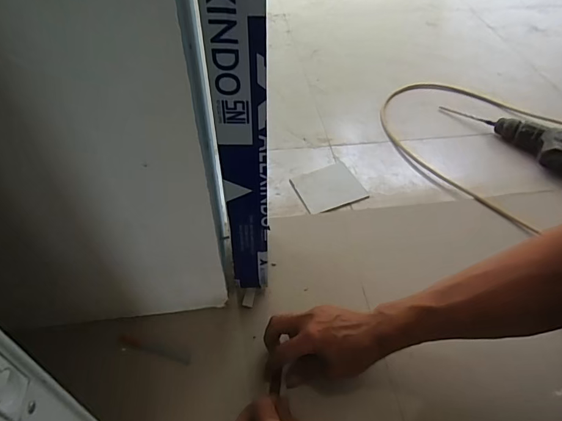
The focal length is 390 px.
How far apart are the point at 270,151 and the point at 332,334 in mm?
421

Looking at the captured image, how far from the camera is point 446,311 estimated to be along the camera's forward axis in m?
0.406

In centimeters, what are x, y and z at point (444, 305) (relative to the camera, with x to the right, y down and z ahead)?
(17.1, 9.9, 40.7)

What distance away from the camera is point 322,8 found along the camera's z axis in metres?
1.242

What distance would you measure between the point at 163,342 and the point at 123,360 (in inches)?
1.97

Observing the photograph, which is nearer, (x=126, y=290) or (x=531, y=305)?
(x=531, y=305)

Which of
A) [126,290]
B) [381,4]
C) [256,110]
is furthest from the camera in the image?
[381,4]

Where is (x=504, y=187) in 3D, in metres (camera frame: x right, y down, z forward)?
(0.410, -0.042, 0.716)

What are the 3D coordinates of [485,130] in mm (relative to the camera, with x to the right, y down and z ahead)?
(432, -170, 823)

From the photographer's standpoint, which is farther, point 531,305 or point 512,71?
point 512,71

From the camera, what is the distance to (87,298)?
1.594 feet

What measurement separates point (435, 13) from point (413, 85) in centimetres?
43.4

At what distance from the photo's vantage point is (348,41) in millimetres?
1091

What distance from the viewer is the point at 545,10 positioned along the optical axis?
126.8 cm

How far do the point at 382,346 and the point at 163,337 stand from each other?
0.277 meters

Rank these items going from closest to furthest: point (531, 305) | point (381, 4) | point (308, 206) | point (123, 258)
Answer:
point (531, 305)
point (123, 258)
point (308, 206)
point (381, 4)

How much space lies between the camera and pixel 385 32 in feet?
3.688

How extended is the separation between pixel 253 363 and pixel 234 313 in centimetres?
7.1

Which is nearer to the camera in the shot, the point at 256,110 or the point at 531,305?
the point at 256,110

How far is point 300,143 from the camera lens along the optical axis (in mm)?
787

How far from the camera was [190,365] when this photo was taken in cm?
48.9

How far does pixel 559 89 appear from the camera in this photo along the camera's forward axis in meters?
1.011

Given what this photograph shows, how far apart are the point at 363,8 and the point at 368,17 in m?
0.059
